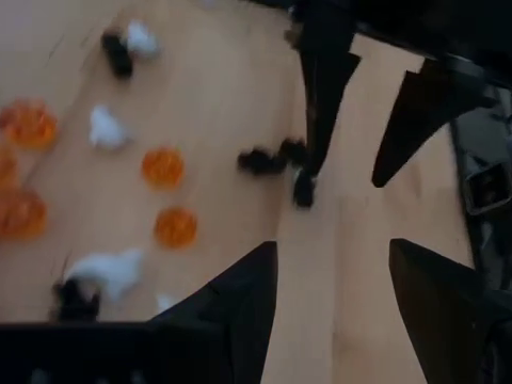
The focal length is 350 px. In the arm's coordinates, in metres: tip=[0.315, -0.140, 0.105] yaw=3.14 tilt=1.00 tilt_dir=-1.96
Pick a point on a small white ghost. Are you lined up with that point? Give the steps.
Small white ghost: pixel (111, 270)
Going straight down, the gripper lands at: (224, 318)
Offset right in the image: about -0.061 m
Offset up in the image: about 0.015 m
Image right, in the arm's axes = (cos(yaw), sin(yaw)) = (cos(3.14), sin(3.14)) = (-1.000, 0.002)
Image up, in the arm's axes = (-sin(yaw), cos(yaw)) = (-0.002, -1.000)
Move = offset right * image right + offset up * image up = -0.061 * (-1.000, 0.002) + 0.015 * (-0.002, -1.000) = (0.061, -0.015) m
New position = tip + move = (0.315, -0.140) + (0.061, -0.015) = (0.376, -0.155) m
Distance to move = sqrt(0.061^2 + (-0.015)^2) = 0.063 m
Lined up (within 0.02 m)? 0.063 >= 0.02, so no
